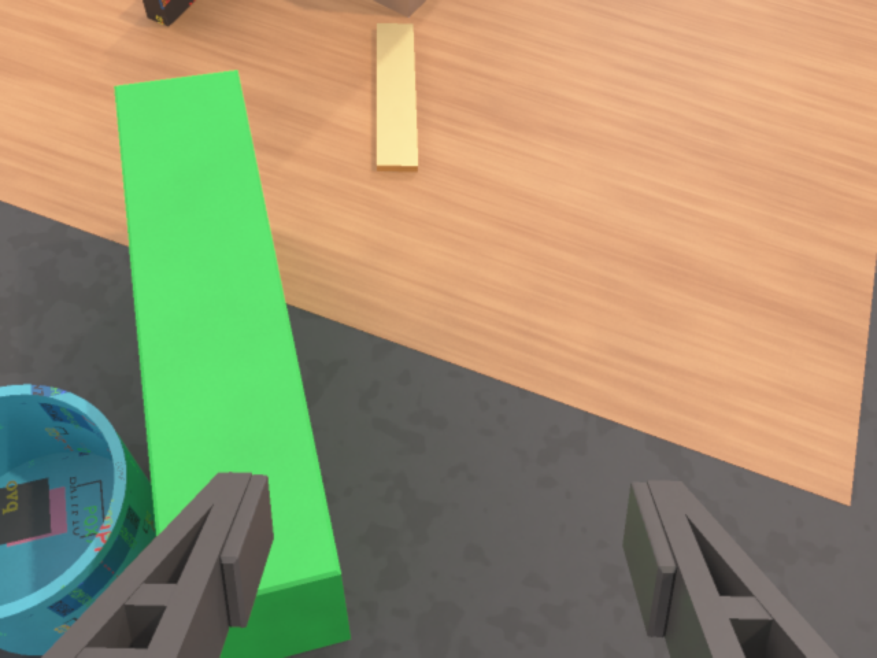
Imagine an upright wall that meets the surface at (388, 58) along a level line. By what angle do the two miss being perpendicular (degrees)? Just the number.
0

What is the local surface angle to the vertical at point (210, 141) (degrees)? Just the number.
90

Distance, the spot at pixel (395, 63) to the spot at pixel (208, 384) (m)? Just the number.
0.199

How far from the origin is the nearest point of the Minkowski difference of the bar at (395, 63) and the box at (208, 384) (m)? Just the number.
0.047

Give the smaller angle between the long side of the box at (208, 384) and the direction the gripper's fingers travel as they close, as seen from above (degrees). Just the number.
74

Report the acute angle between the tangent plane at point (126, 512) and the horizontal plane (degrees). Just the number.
89

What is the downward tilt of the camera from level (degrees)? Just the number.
59

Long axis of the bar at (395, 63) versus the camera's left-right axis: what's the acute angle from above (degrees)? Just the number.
88

